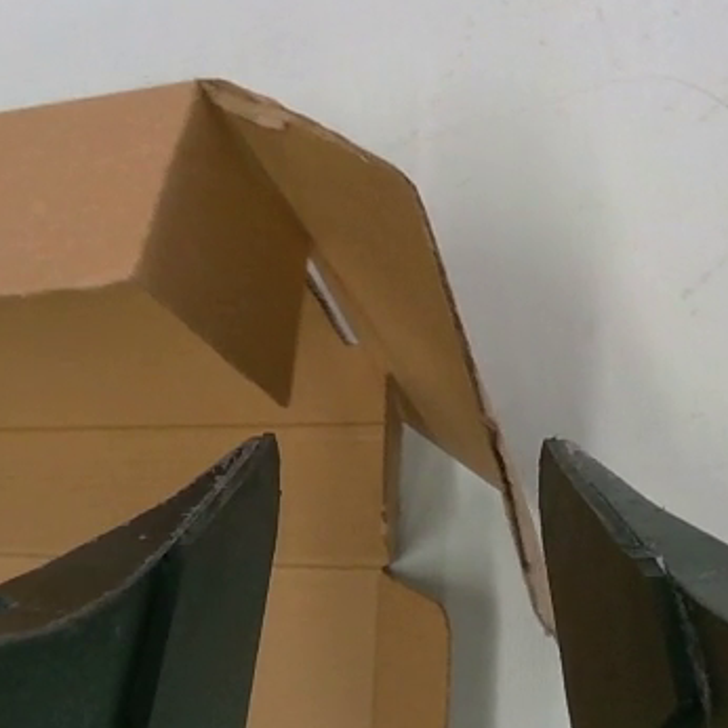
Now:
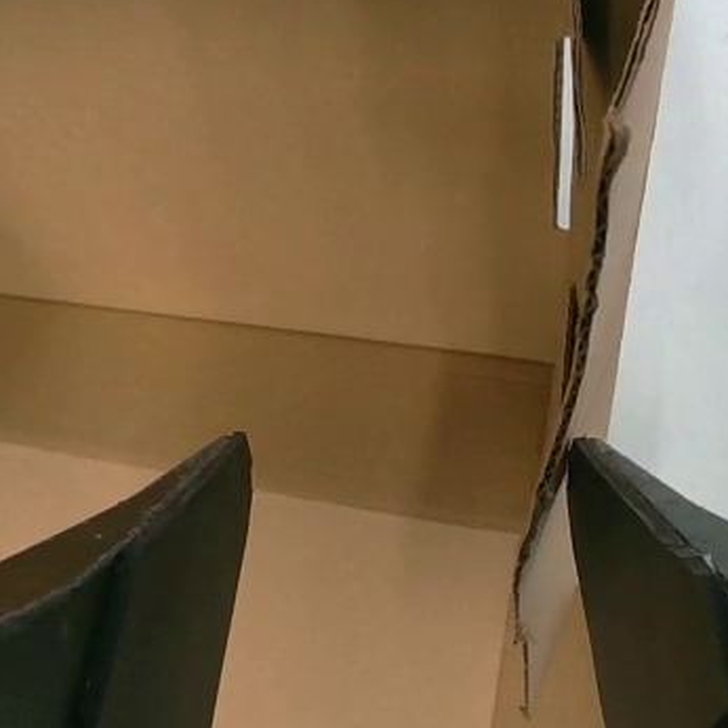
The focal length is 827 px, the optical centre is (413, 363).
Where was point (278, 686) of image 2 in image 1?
out of view
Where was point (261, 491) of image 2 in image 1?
hidden
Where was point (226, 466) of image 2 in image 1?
on the gripper
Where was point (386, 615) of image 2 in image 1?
hidden
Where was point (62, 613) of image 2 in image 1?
on the gripper
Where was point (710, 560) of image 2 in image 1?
on the gripper
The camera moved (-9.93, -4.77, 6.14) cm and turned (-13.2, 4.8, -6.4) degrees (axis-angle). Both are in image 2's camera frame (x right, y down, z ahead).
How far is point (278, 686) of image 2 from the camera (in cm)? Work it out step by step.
Same point in image 1: out of view, so can't triangulate
Estimated depth ≈ 28.4 cm
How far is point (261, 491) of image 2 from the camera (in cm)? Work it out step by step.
Same point in image 1: hidden, so can't triangulate
Estimated depth ≈ 28.8 cm
